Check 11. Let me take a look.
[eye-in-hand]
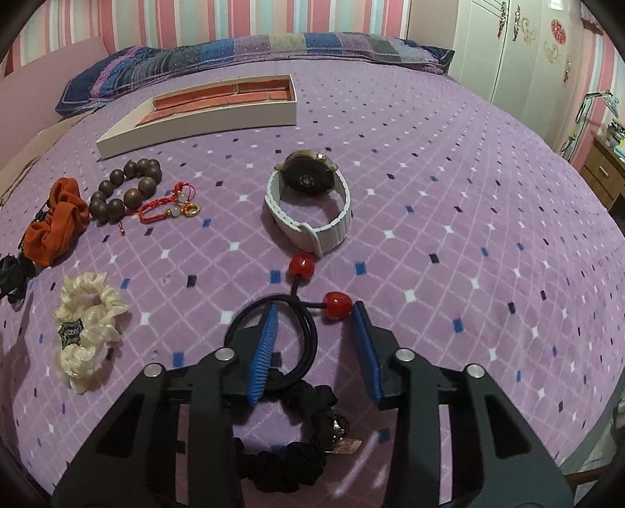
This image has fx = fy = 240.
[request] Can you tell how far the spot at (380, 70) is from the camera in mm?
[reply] 718 millimetres
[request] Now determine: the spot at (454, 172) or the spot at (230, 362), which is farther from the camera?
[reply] the spot at (454, 172)
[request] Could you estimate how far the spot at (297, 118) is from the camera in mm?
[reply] 315 millimetres
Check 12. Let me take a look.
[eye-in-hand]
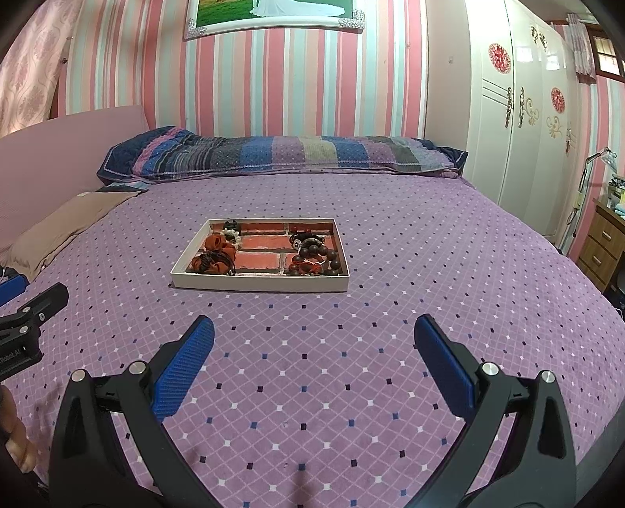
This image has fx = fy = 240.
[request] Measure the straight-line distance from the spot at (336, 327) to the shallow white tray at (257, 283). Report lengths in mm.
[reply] 155 millimetres
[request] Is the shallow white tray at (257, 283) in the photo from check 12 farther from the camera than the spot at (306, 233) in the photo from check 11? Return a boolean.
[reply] true
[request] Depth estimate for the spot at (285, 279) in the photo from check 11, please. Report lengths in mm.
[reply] 143 millimetres
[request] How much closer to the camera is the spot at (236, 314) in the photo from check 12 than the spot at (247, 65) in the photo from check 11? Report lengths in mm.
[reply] 363 millimetres
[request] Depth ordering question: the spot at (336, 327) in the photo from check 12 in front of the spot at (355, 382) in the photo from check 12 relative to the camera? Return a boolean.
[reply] false
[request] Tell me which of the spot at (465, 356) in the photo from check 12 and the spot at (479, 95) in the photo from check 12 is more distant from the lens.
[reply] the spot at (479, 95) in the photo from check 12
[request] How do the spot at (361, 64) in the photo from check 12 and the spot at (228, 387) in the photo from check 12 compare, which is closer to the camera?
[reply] the spot at (228, 387) in the photo from check 12
